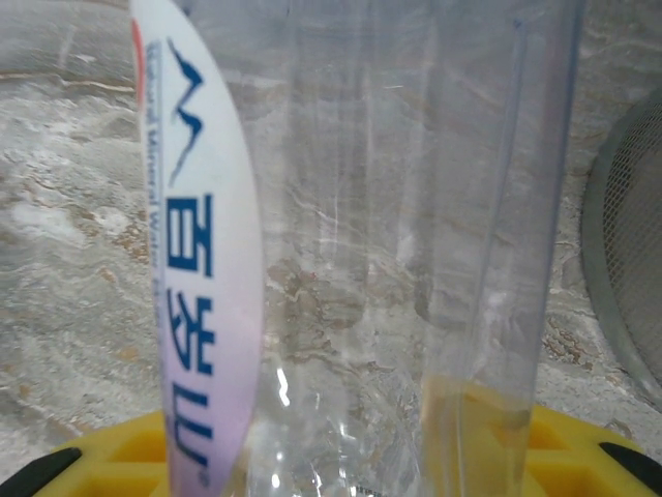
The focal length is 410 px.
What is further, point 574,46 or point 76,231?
point 574,46

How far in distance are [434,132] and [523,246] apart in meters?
0.07

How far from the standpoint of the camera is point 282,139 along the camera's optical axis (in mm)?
205

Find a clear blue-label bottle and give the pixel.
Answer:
[352, 238]

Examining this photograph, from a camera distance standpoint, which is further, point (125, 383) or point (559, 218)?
point (559, 218)

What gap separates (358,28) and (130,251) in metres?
0.17

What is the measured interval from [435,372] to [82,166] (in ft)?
0.66

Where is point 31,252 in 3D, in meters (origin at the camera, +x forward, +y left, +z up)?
(0.193, 0.145, -0.002)

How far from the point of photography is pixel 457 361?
0.635ft

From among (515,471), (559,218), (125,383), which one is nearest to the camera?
(515,471)

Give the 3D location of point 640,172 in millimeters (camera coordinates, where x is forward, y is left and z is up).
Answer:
(192, -148, 37)

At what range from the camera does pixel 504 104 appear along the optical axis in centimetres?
21.3

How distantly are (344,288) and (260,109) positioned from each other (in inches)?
3.99

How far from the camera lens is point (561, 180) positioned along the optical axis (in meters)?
0.21

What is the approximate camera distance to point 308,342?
190mm

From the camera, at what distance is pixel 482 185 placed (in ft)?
0.68

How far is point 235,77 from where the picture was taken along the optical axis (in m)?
0.21

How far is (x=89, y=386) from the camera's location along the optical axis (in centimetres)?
18.6
